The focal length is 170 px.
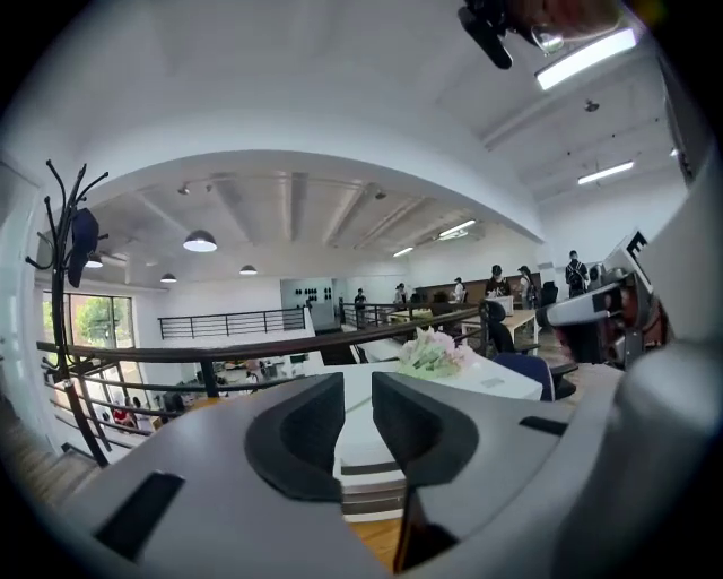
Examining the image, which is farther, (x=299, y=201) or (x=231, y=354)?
(x=299, y=201)

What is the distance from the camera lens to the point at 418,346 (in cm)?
34.9

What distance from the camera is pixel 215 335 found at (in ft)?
16.24

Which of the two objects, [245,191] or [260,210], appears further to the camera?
[260,210]

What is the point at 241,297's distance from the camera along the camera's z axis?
218.80 inches

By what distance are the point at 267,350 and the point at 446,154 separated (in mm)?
2346

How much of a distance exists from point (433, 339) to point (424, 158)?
165.8cm

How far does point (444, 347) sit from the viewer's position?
328 millimetres

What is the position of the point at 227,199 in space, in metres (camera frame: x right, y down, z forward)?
(-2.927, -1.983, 2.960)

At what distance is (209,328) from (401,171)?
7221 mm

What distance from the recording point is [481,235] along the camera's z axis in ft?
14.19

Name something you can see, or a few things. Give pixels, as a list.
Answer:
- oven (374, 458)

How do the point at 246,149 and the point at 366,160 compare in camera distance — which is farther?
the point at 366,160

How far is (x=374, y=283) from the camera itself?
19.464 feet

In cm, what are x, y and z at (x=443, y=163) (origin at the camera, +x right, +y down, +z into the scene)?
(84.6, -126.2, 137.9)

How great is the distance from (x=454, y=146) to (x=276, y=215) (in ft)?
14.74

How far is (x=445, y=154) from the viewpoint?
1411mm

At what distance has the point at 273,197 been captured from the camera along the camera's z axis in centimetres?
356.1
